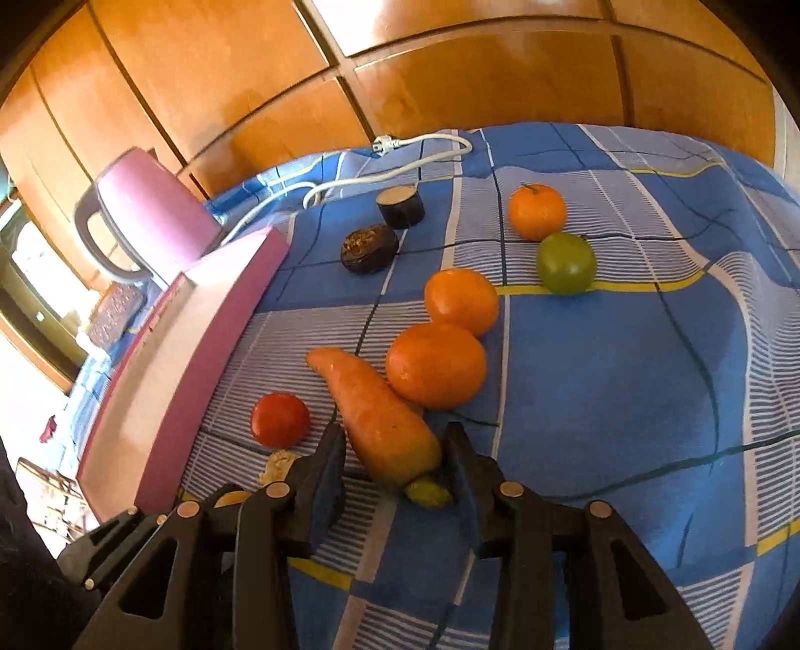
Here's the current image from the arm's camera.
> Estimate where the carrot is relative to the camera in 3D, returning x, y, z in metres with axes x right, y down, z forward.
(0.000, 0.031, 0.102)
